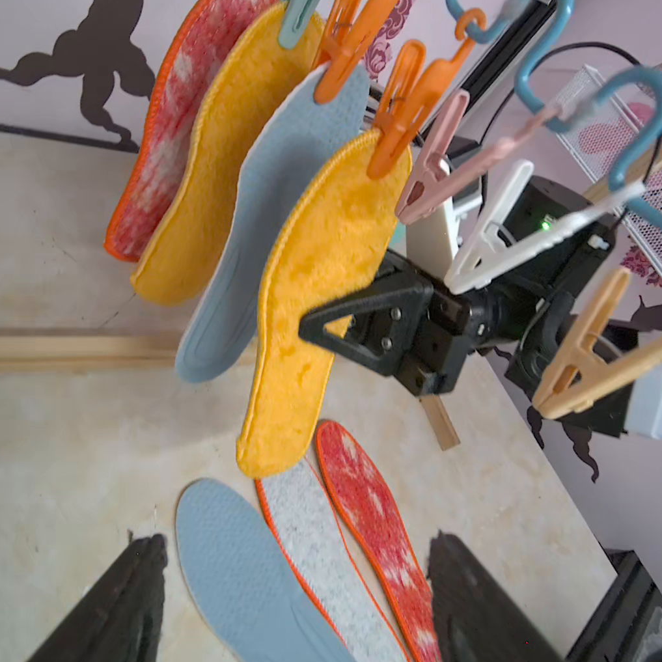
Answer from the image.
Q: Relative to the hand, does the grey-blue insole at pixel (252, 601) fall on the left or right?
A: left
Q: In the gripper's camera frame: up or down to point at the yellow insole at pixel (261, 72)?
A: up
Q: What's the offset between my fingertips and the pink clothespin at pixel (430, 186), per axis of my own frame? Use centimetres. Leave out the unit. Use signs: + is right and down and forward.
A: [+7, -4, +17]
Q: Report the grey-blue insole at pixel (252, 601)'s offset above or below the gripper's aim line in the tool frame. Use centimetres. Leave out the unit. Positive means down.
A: +27
